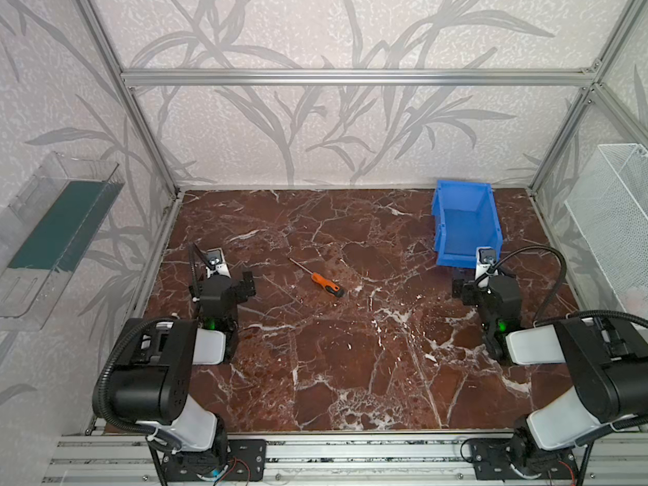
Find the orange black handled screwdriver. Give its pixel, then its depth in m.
(328, 285), 0.981 m
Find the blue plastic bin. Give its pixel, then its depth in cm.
(465, 219), 114.8 cm
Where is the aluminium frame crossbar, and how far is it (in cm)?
(581, 77), 96.0 cm
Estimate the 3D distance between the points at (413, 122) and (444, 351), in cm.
62.6
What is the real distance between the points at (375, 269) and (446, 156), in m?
0.439
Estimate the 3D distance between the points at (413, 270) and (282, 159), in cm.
52.5
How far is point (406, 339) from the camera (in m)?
0.919
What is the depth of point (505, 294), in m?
0.721
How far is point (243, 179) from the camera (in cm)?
125.3
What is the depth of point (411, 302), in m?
0.982
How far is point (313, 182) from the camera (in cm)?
126.5
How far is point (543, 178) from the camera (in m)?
1.217
